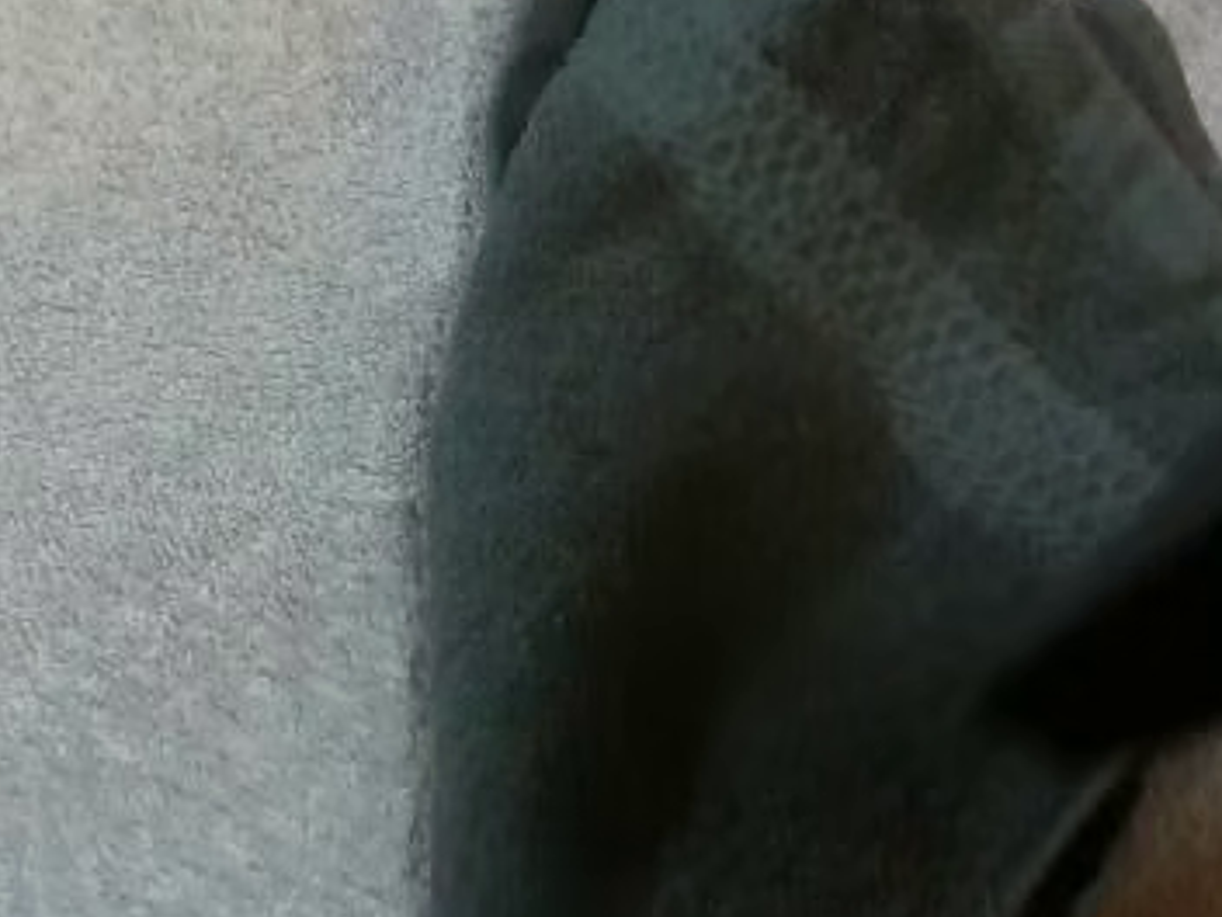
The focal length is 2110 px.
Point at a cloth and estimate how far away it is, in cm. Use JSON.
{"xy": [803, 870], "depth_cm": 34.9}
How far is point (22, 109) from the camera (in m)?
0.40
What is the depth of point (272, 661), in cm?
36.7
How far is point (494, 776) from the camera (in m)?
0.36
